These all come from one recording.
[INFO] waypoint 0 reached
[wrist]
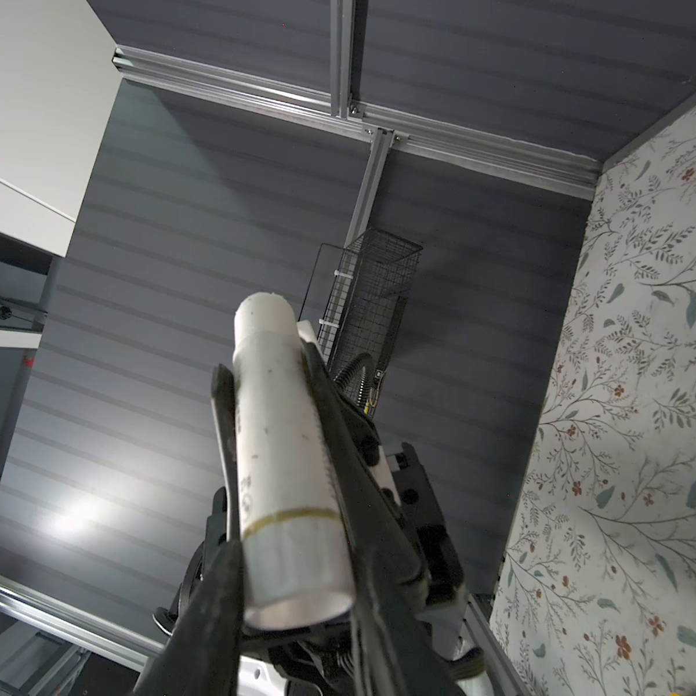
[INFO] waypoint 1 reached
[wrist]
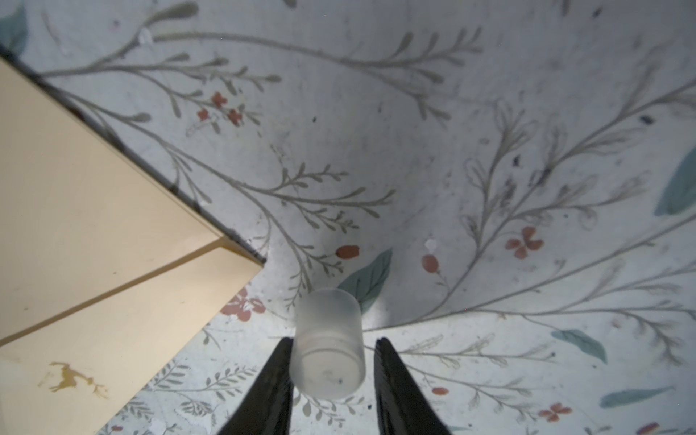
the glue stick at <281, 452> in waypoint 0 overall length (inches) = 3.5
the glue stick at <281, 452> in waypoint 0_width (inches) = 0.9
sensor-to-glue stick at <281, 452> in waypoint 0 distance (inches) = 3.7
